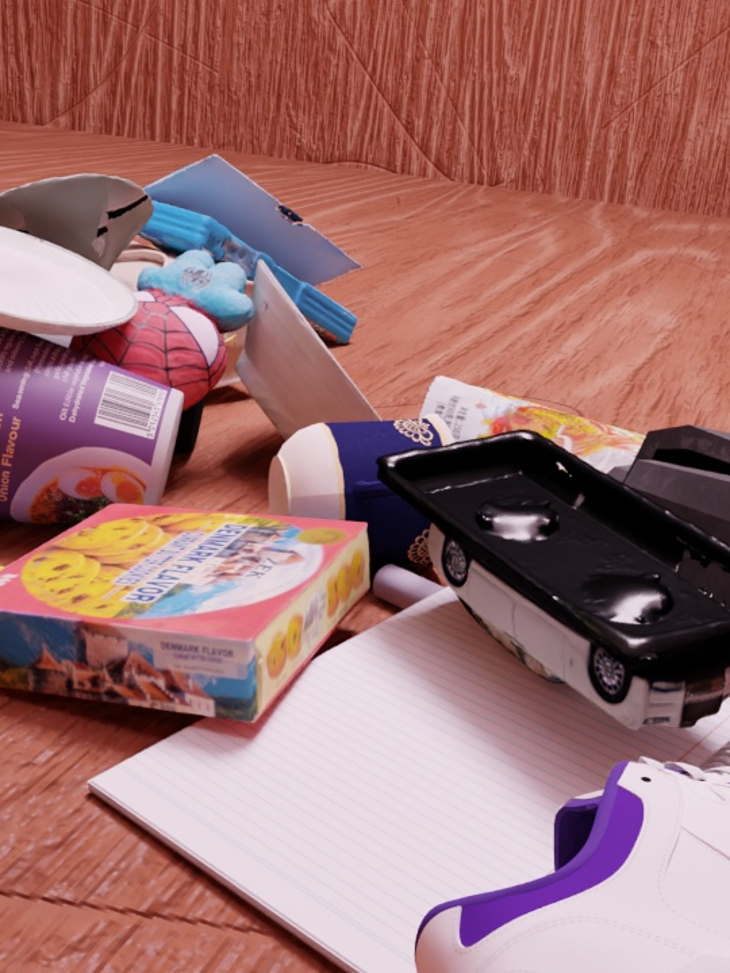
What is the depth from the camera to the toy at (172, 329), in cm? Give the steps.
Edges: (205, 250), (138, 375)
Real size across the view ≈ 8.8 cm
Size in the image = sqrt((205 - 138)^2 + (375 - 250)^2) = 142 px
Focal length ≈ 1240 px
Depth = focal length * real size / size in the image = 1240 * 8.8 / 142 = 76.8 cm
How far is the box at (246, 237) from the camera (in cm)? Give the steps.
Edges: (154, 204), (356, 318)
Real size across the view ≈ 20.4 cm
Size in the image = sqrt((356 - 154)^2 + (318 - 204)^2) = 232 px
Depth = focal length * real size / size in the image = 1240 * 20.4 / 232 = 109.0 cm
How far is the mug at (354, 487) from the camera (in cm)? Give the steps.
Edges: (283, 442), (450, 442)
Real size across the view ≈ 8.9 cm
Size in the image = 450 - 283 = 167 px
Depth = focal length * real size / size in the image = 1240 * 8.9 / 167 = 66.1 cm
